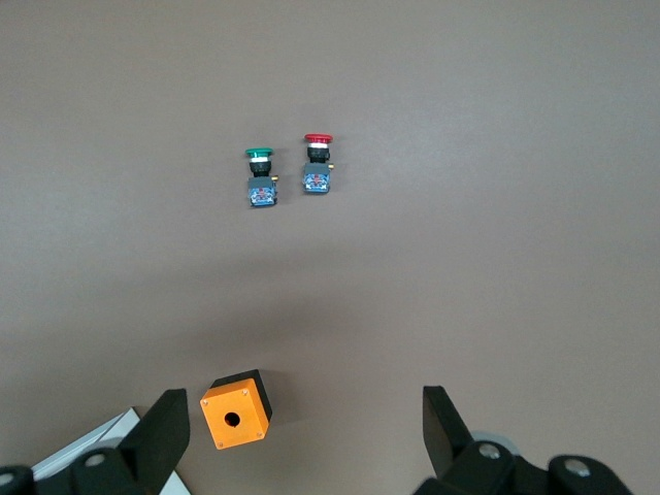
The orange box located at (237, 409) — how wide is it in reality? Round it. 9 centimetres
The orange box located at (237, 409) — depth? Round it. 55 centimetres
